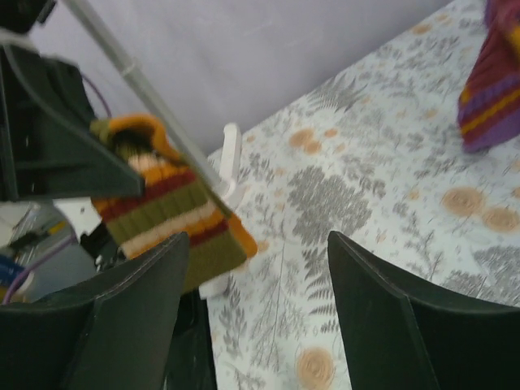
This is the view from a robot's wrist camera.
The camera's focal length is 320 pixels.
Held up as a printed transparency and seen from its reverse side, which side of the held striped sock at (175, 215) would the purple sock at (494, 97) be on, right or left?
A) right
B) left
B) left
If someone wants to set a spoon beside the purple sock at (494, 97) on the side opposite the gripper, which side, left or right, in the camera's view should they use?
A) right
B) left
A) right
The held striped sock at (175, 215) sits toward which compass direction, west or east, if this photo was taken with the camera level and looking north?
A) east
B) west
B) west
